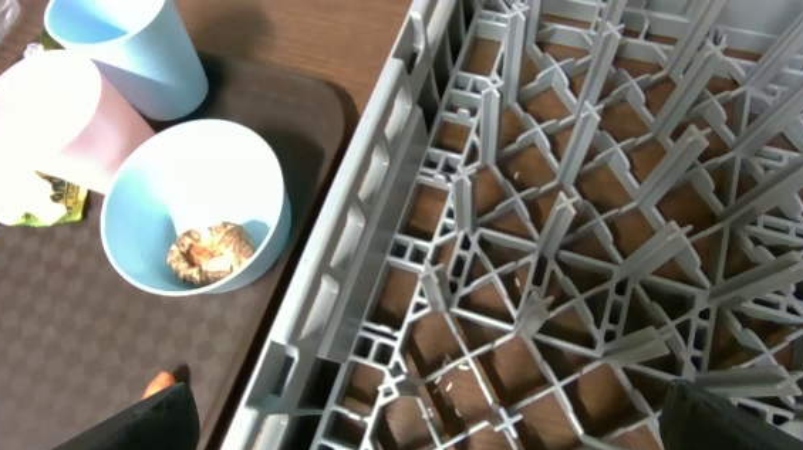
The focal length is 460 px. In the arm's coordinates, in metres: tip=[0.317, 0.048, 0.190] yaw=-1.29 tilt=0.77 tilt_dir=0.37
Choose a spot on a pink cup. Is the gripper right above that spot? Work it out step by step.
Pink cup: at (64, 128)
Where the gripper would land: (462, 418)
Offset right in the image ≈ -0.236 m
Offset up in the image ≈ 0.164 m
Image right, in the arm's axes = (cos(yaw), sin(yaw)) = (cos(-1.29), sin(-1.29)) = (0.277, -0.961)
Image up, in the arm's axes = (-sin(yaw), cos(yaw)) = (0.961, 0.277)
Move = offset right * image right + offset up * image up = -0.236 * (0.277, -0.961) + 0.164 * (0.961, 0.277) = (0.092, 0.272) m
Goal = tip + move = (0.317, 0.048) + (0.092, 0.272) = (0.409, 0.320) m
Length of the move = sqrt(0.092^2 + 0.272^2) = 0.287 m
Lined up (within 0.02 m)? 0.287 >= 0.02, so no
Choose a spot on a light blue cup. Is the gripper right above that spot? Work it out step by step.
Light blue cup: at (201, 179)
Where the gripper would land: (462, 418)
Offset right in the image ≈ -0.182 m
Offset up in the image ≈ 0.159 m
Image right, in the arm's axes = (cos(yaw), sin(yaw)) = (cos(-1.29), sin(-1.29)) = (0.277, -0.961)
Image up, in the arm's axes = (-sin(yaw), cos(yaw)) = (0.961, 0.277)
Move = offset right * image right + offset up * image up = -0.182 * (0.277, -0.961) + 0.159 * (0.961, 0.277) = (0.102, 0.219) m
Goal = tip + move = (0.317, 0.048) + (0.102, 0.219) = (0.419, 0.267) m
Length of the move = sqrt(0.102^2 + 0.219^2) = 0.242 m
Lined up (within 0.02 m)? 0.242 >= 0.02, so no
